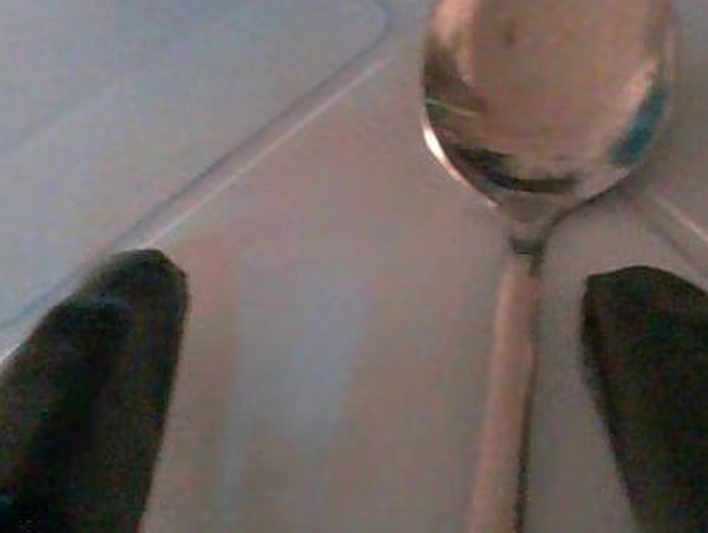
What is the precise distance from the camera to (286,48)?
0.130m

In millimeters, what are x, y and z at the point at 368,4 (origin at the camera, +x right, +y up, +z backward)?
(3, 49, -133)

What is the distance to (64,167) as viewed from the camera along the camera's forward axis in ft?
0.401

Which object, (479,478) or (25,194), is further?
(25,194)

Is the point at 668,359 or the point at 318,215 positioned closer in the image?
the point at 668,359

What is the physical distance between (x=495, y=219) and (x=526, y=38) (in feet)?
0.091

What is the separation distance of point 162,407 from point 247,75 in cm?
6.6

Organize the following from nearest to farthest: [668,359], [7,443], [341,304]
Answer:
[7,443], [668,359], [341,304]

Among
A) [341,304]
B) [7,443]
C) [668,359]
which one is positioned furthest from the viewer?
[341,304]

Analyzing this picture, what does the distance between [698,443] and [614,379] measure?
1.6 centimetres

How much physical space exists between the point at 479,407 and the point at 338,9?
7.8cm

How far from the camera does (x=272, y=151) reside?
0.121m

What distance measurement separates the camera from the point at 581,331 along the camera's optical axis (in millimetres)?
102

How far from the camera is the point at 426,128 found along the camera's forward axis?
119mm

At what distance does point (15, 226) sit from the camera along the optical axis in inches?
4.62

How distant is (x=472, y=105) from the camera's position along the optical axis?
0.358ft

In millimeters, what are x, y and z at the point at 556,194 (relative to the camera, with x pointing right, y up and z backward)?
(30, 11, -111)

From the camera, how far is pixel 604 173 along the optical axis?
0.365 feet

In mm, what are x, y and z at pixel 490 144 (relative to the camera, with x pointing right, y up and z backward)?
(21, 19, -110)

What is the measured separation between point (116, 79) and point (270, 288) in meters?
0.055

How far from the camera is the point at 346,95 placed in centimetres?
12.4

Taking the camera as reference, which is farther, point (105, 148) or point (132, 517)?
point (105, 148)

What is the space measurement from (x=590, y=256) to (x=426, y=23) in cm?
5.2
